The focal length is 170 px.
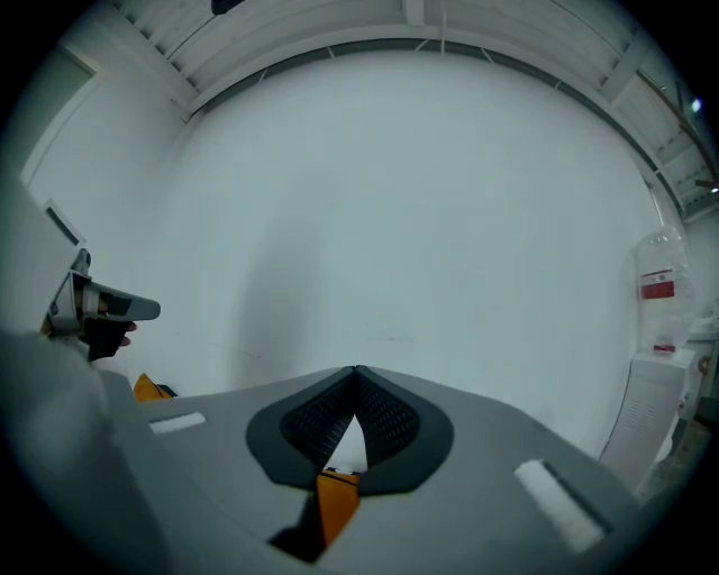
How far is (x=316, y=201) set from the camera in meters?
0.417

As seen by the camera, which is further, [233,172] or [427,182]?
[233,172]

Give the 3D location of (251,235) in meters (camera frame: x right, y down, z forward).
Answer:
(-0.316, -0.149, 0.444)

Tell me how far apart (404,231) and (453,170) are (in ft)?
0.774

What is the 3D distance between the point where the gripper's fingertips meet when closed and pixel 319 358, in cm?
29.2

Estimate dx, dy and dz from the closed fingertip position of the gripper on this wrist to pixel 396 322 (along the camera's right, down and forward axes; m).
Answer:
(0.087, 0.026, 0.238)

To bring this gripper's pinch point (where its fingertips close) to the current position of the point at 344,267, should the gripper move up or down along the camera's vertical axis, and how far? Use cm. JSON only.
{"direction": "up", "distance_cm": 9.3}

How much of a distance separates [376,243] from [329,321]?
0.205 meters

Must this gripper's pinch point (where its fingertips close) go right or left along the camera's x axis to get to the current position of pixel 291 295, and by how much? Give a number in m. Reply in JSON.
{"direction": "left", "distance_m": 0.153}

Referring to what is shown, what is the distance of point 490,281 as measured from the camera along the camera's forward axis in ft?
1.046

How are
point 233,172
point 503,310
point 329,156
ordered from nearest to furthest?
point 503,310 → point 329,156 → point 233,172

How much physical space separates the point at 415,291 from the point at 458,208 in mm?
231

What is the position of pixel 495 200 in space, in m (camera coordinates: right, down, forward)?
(0.352, -0.217, 0.334)

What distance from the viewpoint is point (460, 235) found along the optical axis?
0.342 metres

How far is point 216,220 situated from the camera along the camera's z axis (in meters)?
0.490

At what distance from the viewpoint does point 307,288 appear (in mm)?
389

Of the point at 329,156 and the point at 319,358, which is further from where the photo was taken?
the point at 329,156

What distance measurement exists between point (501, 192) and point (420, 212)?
0.807 ft

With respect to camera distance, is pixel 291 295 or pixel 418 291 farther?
pixel 291 295

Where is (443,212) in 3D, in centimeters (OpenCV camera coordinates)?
(20.0, -17.0, 35.5)

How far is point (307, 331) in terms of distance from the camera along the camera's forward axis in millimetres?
376

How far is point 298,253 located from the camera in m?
0.405

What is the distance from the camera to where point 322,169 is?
0.430 m

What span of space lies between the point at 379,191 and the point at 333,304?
0.980 ft

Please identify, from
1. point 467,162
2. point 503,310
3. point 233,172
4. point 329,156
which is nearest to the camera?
point 503,310

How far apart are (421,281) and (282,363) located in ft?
1.248

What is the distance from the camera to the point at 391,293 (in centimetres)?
35.4
